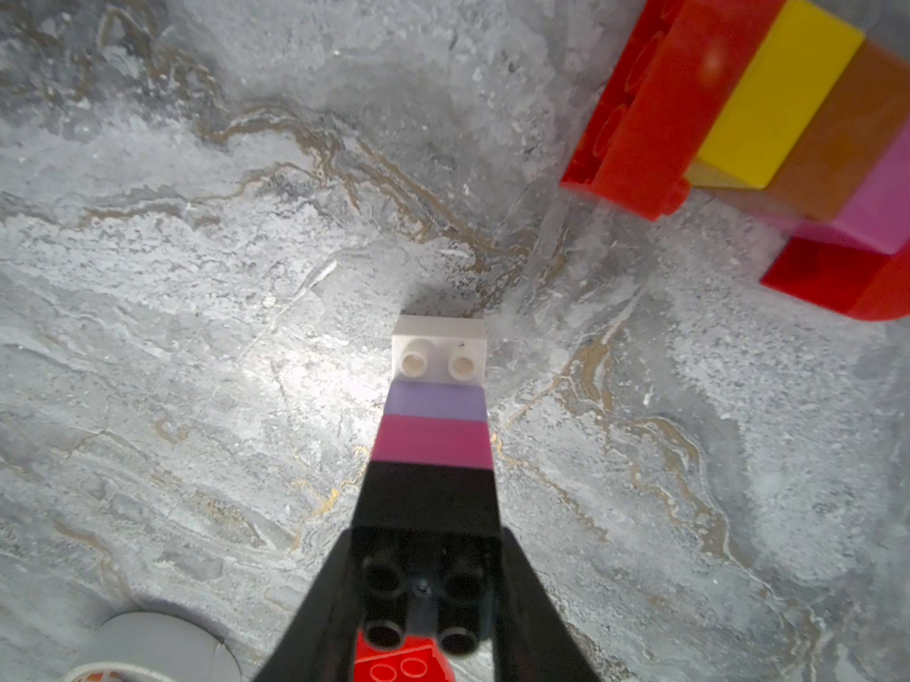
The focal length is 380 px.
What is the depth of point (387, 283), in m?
0.126
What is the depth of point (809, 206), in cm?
8.4
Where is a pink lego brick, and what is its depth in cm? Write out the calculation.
Pixel: (413, 439)
Edges: (377, 437), (489, 445)
Apparent size = sqrt((489 - 377)^2 + (445 - 437)^2) = 112 px
Actual size ≈ 3.1 cm
Distance = focal length * actual size / apparent size = 380 * 3.1 / 112 = 10.5 cm
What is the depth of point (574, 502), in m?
0.155
